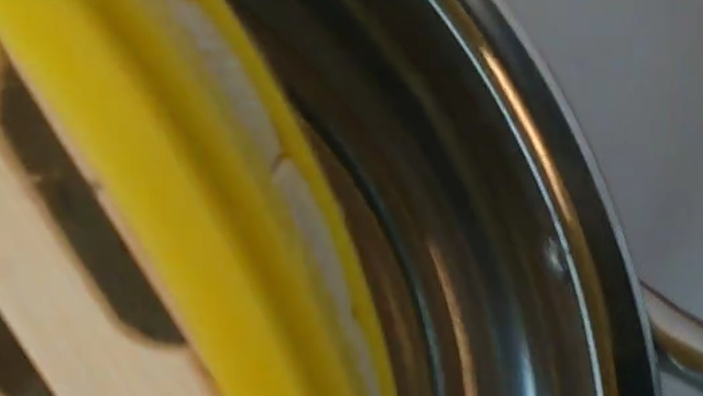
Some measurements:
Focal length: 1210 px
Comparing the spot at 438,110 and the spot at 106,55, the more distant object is the spot at 438,110.
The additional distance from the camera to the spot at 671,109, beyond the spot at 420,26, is 7 cm.
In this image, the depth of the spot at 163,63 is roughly 7 cm.
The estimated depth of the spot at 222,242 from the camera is 7 cm.
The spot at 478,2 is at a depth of 18 cm.
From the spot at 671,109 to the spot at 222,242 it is 20 cm.
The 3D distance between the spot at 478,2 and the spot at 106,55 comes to 12 cm.
